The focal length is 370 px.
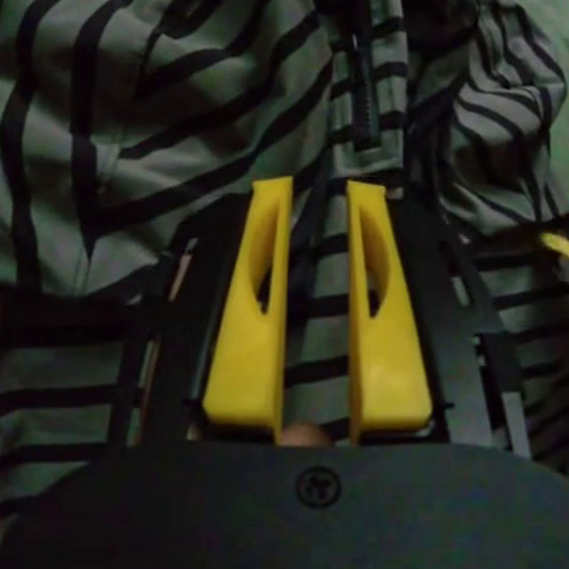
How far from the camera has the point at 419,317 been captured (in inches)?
3.17

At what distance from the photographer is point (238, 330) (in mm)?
81

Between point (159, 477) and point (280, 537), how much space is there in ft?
0.069

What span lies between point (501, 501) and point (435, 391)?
2.6 centimetres

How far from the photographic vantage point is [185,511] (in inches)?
2.05

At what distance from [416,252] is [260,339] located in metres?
0.046

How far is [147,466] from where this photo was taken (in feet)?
0.186

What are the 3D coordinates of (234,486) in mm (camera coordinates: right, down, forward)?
(-8, 32, 55)

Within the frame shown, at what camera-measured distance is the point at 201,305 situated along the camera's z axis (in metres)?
0.085

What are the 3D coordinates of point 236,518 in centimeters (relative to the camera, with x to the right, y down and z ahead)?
(-0.8, 3.6, 5.1)

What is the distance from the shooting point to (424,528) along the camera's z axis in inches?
1.87

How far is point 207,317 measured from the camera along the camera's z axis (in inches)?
3.25

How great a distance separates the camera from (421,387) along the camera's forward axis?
0.230 feet

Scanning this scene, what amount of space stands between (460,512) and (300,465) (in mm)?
26

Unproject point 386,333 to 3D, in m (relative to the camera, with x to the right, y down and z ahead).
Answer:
(0.022, 0.011, 0.078)

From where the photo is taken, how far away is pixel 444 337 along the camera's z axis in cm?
7.6

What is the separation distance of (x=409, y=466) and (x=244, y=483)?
1.01 inches
